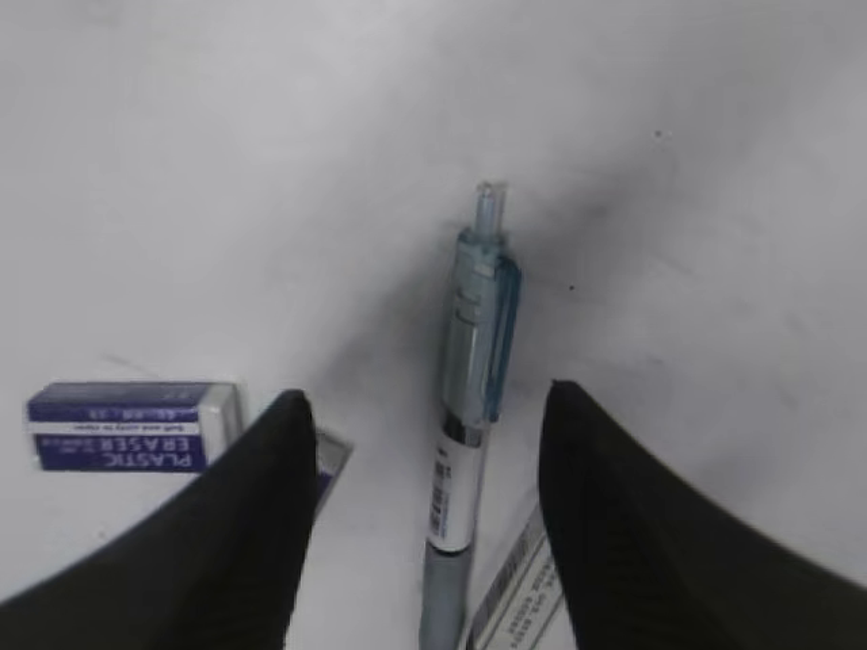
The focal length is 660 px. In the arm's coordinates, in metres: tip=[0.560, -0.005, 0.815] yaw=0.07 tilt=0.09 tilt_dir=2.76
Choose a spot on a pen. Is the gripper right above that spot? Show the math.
Pen: at (468, 352)
Where the gripper would land: (440, 352)
Offset right in the image ≈ 0.006 m
Offset up in the image ≈ 0.001 m
Image right, in the arm's axes = (cos(yaw), sin(yaw)) = (cos(0.07), sin(0.07)) = (0.998, 0.070)
Image up, in the arm's axes = (-sin(yaw), cos(yaw)) = (-0.070, 0.998)
Move = offset right · image right + offset up · image up = 0.006 · (0.998, 0.070) + 0.001 · (-0.070, 0.998) = (0.006, 0.001) m
Goal = tip + move = (0.560, -0.005) + (0.006, 0.001) = (0.566, -0.004) m
Length of the move = √(0.006² + 0.001²) = 0.006 m
Lined up (within 0.02 m)? 0.006 < 0.02, so yes
